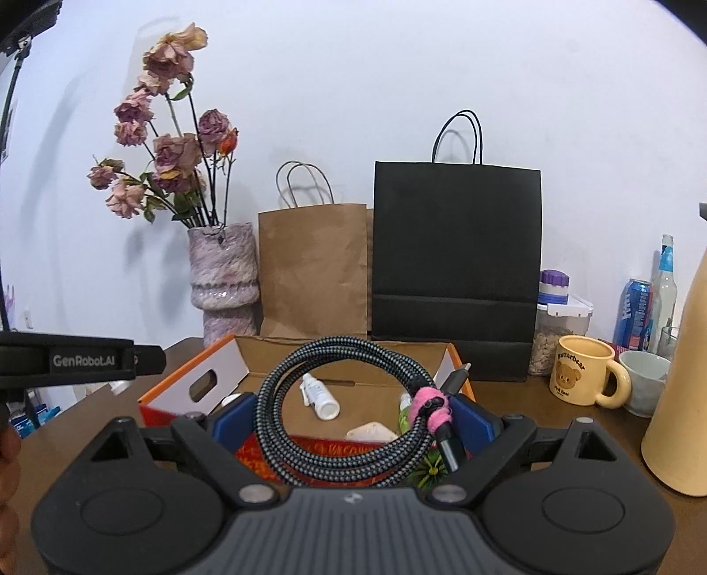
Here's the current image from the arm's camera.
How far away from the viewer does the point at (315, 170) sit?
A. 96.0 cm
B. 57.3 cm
B
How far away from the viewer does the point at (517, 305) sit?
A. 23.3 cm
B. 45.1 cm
B
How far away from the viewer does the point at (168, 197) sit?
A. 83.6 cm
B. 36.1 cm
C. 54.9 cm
C
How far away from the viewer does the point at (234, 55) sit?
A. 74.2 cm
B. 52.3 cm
B
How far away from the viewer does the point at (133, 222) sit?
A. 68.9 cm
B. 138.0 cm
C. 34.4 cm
A
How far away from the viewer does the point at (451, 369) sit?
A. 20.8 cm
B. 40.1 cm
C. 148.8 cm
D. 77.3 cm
B
